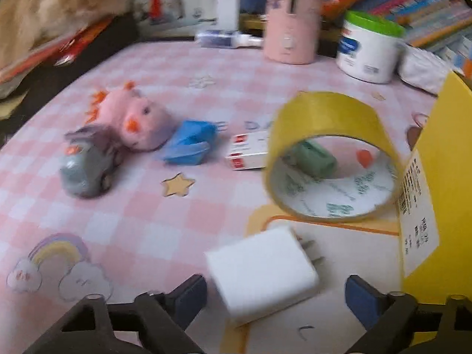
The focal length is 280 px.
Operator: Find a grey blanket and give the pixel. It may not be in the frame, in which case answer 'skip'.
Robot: skip
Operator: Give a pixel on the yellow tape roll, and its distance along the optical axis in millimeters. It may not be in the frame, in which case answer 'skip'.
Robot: x=332, y=159, 228 mm
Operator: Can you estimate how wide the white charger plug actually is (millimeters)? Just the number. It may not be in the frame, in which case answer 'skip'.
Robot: 54
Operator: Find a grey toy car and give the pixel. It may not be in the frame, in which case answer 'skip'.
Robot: x=87, y=166
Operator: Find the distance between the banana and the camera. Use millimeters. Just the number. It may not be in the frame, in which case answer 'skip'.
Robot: skip
